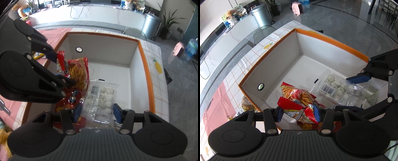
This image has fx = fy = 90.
How far from the camera would you say the yellow packet @ (38, 55) is?
Roughly 323mm
In this photo, does the spot at pixel (168, 82) lie less than 300mm from the point the shot was taken from? True or false?
False
How far is the yellow packet @ (38, 55) located from the spot at pixel (134, 26)?
Roughly 1580mm
